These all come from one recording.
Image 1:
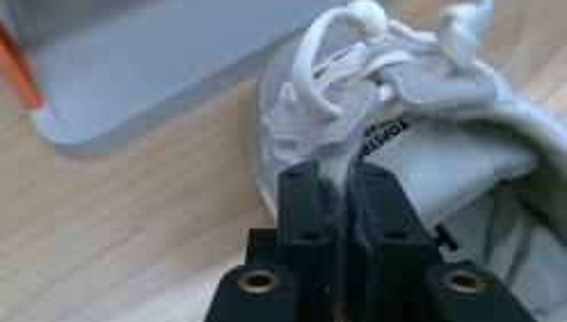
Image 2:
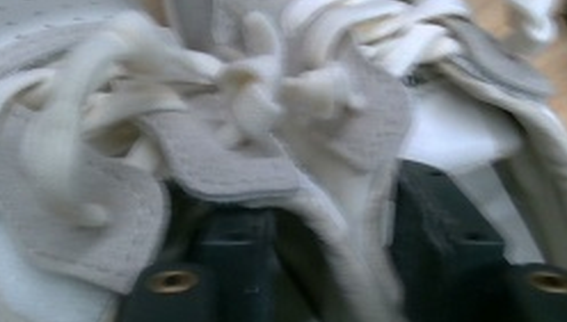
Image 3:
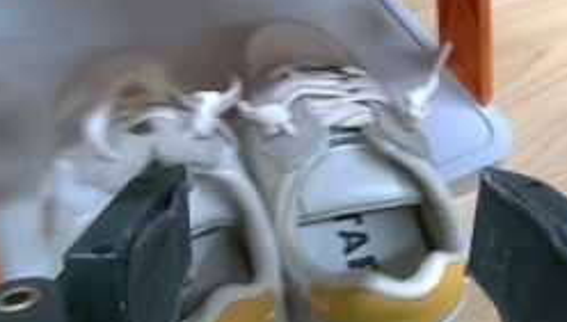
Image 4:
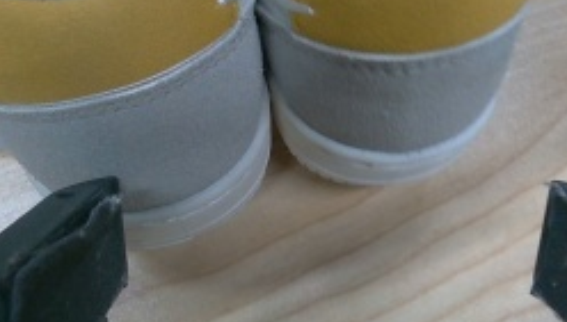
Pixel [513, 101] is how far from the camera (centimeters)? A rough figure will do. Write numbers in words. Sixteen centimetres
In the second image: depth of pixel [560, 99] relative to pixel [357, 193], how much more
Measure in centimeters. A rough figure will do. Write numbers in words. Ten centimetres
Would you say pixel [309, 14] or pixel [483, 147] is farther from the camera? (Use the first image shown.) Pixel [309, 14]
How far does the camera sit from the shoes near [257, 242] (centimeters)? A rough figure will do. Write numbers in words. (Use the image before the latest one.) Fourteen centimetres
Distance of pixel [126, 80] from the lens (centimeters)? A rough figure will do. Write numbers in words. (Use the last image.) Eight centimetres
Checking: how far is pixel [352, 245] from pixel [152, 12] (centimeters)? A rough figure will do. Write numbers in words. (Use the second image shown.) Eleven centimetres
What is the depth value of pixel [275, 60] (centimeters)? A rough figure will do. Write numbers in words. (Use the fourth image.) Eleven centimetres
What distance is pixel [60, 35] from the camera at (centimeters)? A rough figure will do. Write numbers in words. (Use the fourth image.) Seven centimetres
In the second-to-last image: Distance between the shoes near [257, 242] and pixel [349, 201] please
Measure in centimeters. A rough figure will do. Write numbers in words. Four centimetres
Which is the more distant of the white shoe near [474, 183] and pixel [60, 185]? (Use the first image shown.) Pixel [60, 185]
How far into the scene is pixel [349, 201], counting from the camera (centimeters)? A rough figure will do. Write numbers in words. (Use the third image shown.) Sixteen centimetres
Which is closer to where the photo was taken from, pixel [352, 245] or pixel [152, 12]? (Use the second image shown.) Pixel [352, 245]
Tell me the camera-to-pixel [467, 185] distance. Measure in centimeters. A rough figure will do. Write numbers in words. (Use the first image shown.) Twelve centimetres
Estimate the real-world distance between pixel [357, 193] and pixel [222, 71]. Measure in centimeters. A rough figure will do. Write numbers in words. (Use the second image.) Three centimetres
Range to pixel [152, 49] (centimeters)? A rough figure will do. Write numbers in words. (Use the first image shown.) Twenty-three centimetres
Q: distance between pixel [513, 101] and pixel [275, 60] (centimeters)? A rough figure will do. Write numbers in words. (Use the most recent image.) Nine centimetres
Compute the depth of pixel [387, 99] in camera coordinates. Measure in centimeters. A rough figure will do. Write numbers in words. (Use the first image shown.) Twelve centimetres
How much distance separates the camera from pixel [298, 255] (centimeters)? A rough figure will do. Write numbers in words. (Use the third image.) Fourteen centimetres
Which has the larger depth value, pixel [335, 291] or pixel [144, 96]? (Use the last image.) Pixel [335, 291]
